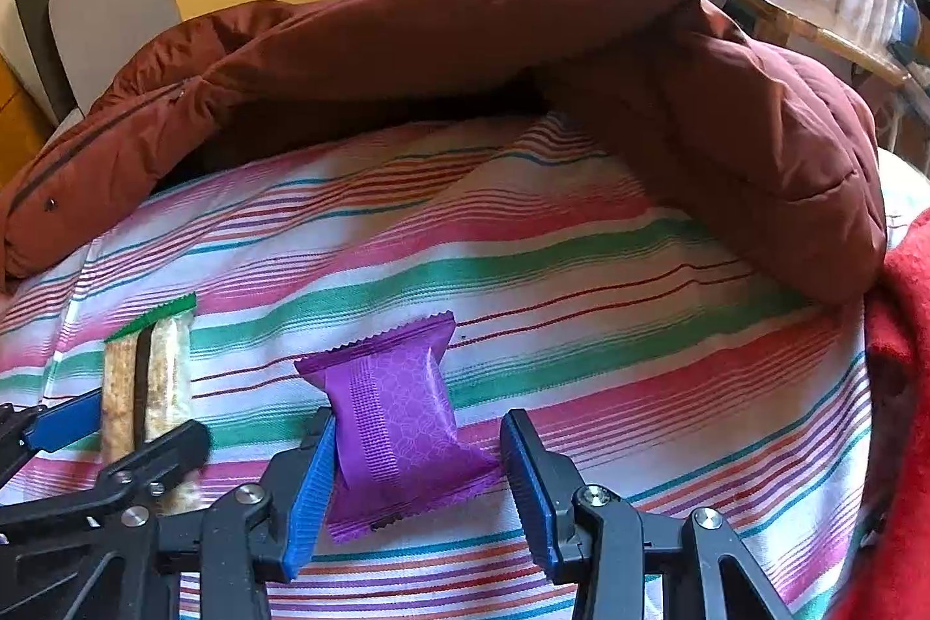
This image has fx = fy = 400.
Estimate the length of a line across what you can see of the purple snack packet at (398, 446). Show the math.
Physical span ~ 5.4 cm
Edges: (364, 339), (419, 513)
Apparent span = sqrt((419 - 364)**2 + (513 - 339)**2) = 182 px
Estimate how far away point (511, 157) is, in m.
0.17
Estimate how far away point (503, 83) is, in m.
0.17
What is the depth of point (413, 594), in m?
0.11
